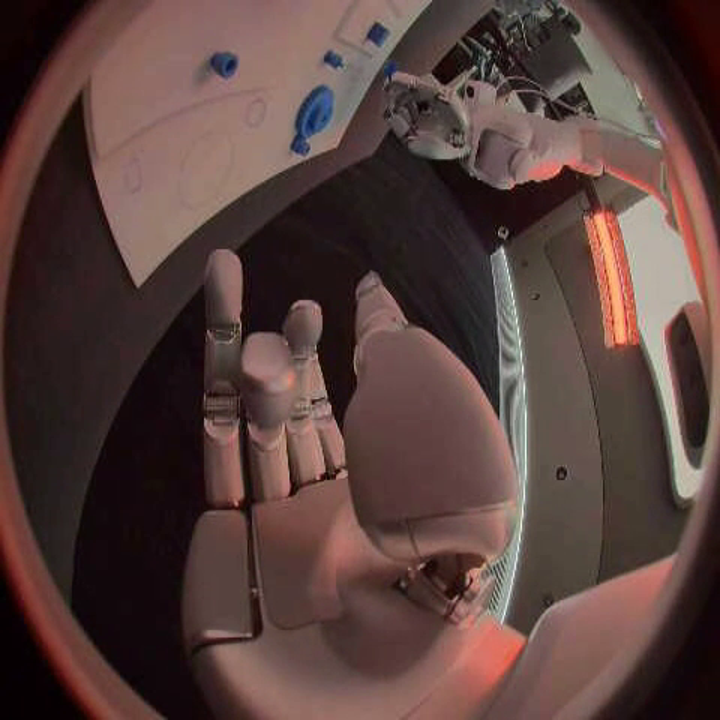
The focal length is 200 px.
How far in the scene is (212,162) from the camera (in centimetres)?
11.8

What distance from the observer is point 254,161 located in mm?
167

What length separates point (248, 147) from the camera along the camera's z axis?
14.4cm

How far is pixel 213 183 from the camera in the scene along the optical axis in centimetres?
13.7

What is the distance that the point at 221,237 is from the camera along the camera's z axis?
0.714ft

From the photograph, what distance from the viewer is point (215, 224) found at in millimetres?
191

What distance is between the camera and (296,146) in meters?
0.201
